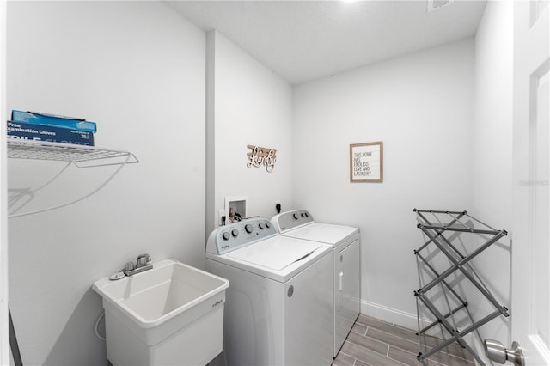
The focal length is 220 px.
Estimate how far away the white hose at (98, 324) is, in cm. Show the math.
Edges: (101, 312), (102, 340)
Real size ≈ 15.6 cm
Size in pixels = sqrt((102 - 101)^2 + (340 - 312)^2) = 28 px
Depth = focal length * real size / size in pixels = 220 * 15.6 / 28 = 122.6 cm
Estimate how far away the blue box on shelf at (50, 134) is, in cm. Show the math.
Edges: (7, 128), (94, 139)
Real size ≈ 29.9 cm
Size in pixels = sqrt((94 - 7)^2 + (139 - 128)^2) = 88 px
Depth = focal length * real size / size in pixels = 220 * 29.9 / 88 = 74.8 cm
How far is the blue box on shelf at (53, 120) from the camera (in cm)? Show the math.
Edges: (11, 114), (97, 127)
Real size ≈ 30.7 cm
Size in pixels = sqrt((97 - 11)^2 + (127 - 114)^2) = 87 px
Depth = focal length * real size / size in pixels = 220 * 30.7 / 87 = 77.6 cm
